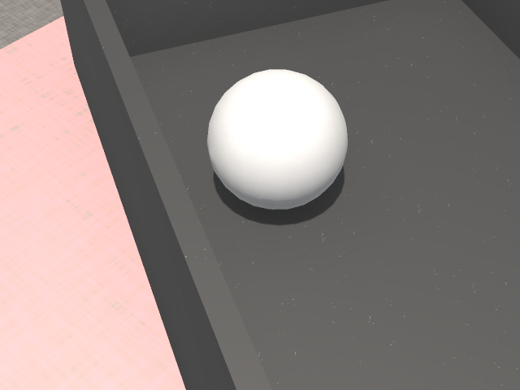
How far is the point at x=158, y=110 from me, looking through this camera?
0.440 m
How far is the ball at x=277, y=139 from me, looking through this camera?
0.342 m
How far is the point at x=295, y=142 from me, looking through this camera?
0.342 m
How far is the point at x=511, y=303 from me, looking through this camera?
0.350 m
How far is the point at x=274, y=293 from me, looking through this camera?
0.354 m
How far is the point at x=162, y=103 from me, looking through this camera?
0.444 m
